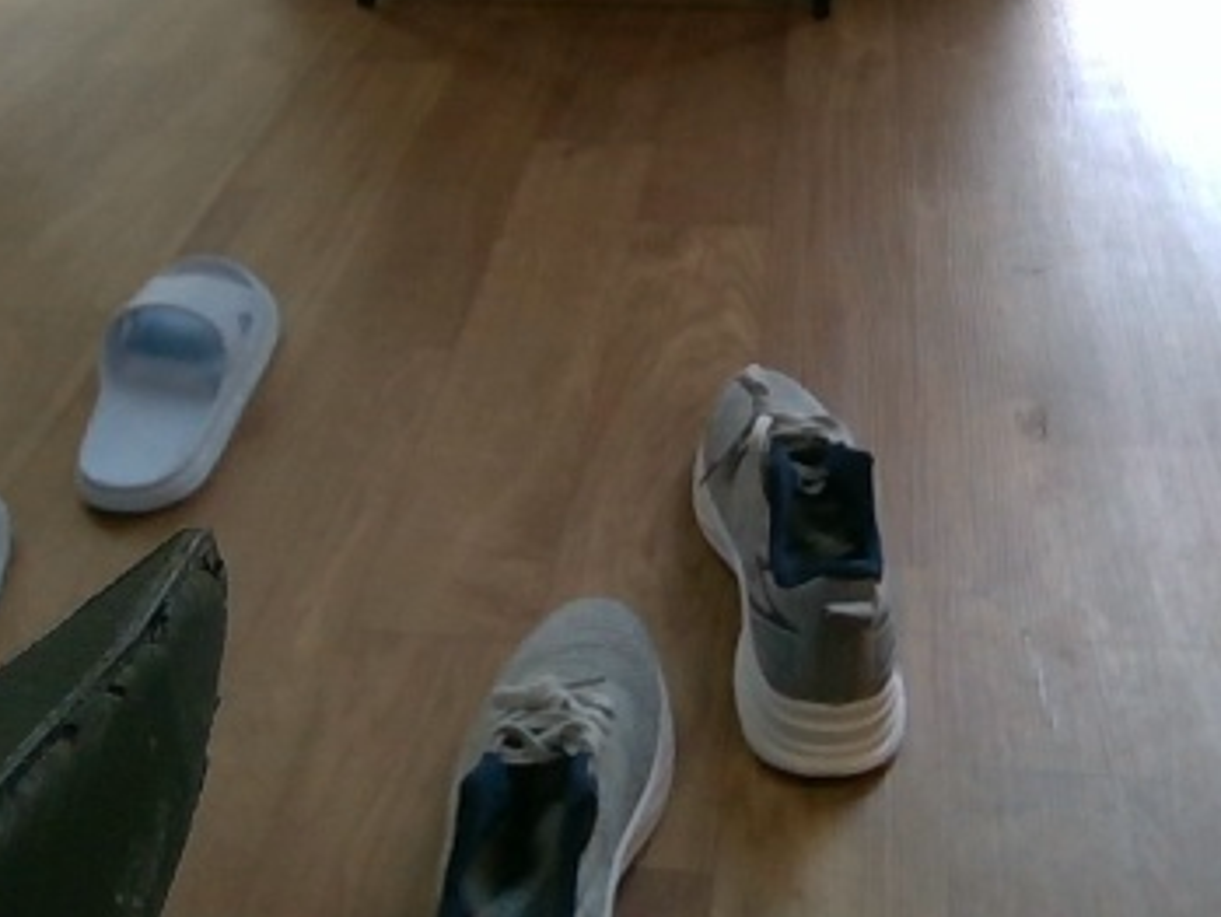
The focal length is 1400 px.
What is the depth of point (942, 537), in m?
0.81
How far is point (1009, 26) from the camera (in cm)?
142.8
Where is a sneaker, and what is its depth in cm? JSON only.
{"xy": [778, 477], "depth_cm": 66.7}
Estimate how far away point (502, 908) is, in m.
0.51
